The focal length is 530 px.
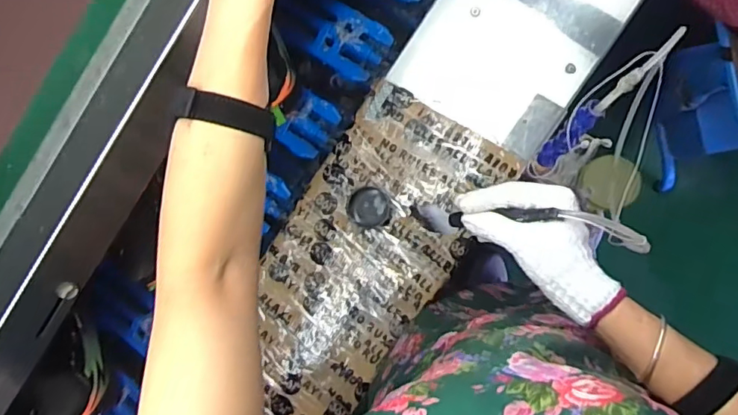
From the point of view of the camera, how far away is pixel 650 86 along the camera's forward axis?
655 mm

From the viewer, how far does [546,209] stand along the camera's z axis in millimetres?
463

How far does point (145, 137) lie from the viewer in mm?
457

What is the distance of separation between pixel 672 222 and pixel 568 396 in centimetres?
119.8

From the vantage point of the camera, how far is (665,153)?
1.251 metres

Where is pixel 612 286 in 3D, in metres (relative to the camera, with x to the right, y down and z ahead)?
(0.203, 0.066, 0.444)

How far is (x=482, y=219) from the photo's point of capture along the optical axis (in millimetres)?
495

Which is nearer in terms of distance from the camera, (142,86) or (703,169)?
(142,86)

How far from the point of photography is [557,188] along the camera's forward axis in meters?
0.467

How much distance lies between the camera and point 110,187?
0.460 metres

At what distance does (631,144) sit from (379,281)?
38.1 centimetres

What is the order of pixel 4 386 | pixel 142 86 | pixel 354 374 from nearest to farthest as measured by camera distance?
pixel 142 86, pixel 4 386, pixel 354 374

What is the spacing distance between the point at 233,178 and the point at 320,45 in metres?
0.492

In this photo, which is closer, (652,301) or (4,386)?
(4,386)

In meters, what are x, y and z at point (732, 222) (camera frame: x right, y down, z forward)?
(0.898, 0.036, 1.315)

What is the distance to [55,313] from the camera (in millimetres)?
501

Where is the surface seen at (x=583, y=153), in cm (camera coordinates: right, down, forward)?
(30.3, -7.7, 75.2)

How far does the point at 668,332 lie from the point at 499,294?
0.444 metres

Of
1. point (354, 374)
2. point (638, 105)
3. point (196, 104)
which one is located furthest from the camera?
point (354, 374)

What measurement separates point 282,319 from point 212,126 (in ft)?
1.591

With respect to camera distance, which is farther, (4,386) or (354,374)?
(354,374)

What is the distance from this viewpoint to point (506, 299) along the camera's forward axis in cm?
86.1

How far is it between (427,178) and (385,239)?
0.105 metres
